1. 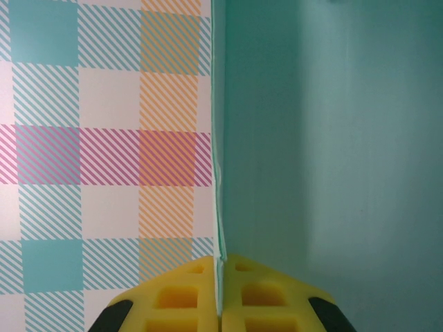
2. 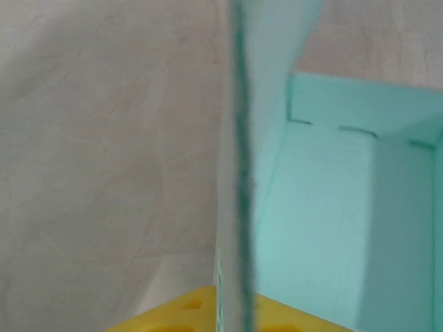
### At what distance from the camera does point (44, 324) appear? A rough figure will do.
160 millimeters.

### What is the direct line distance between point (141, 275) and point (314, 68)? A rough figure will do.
212 millimeters.

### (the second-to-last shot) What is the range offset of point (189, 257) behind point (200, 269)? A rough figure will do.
375 millimeters.

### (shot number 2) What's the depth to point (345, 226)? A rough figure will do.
207 millimeters.

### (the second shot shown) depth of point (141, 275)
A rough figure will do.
179 millimeters.

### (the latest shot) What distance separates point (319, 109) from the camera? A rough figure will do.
231 millimeters.

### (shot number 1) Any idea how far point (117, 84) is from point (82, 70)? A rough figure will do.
52 millimeters.

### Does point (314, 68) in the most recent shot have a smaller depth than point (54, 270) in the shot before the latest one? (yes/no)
Yes.

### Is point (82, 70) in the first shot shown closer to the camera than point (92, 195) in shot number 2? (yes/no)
No.

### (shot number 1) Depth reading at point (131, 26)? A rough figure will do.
397 millimeters.

